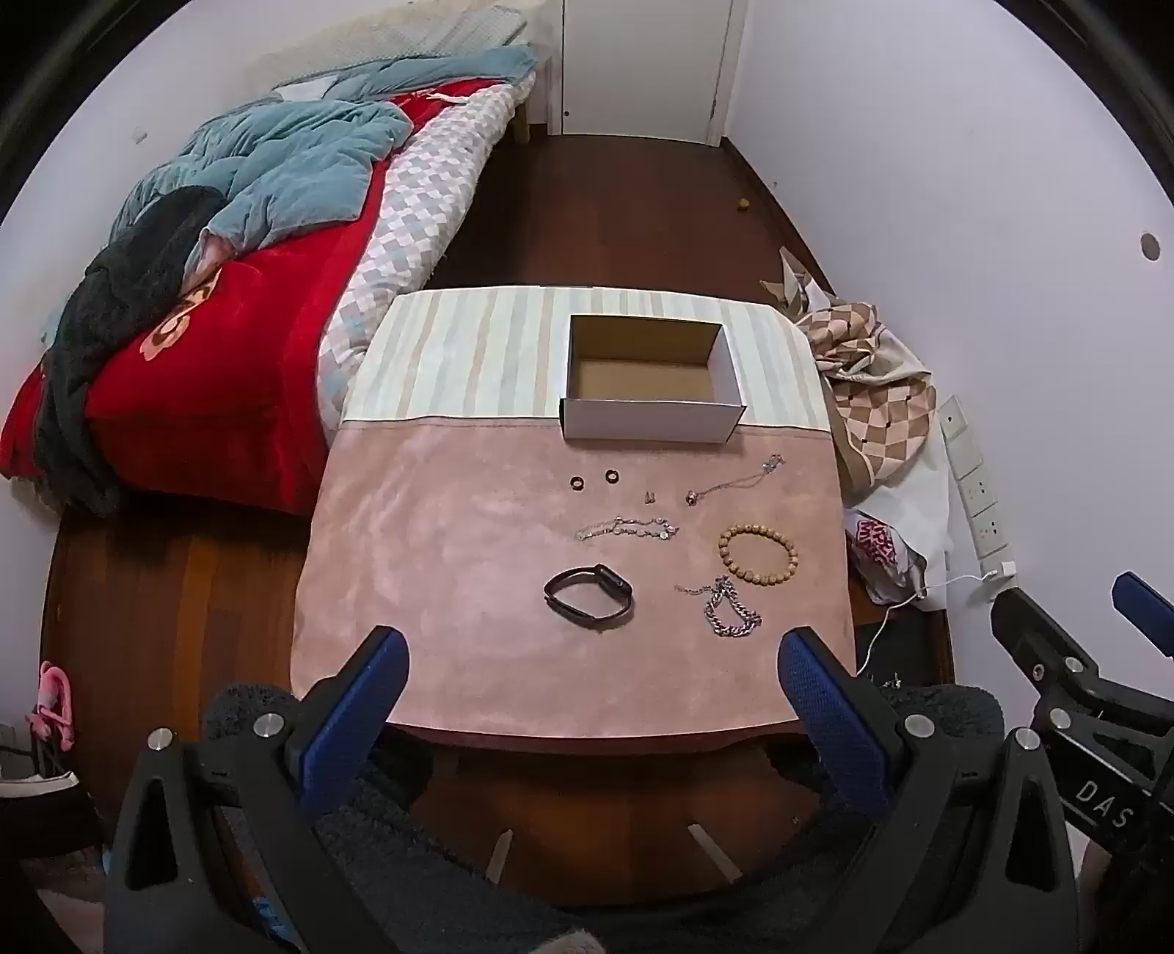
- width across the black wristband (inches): 2.9
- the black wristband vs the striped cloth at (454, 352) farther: striped cloth
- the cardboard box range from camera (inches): 19.9
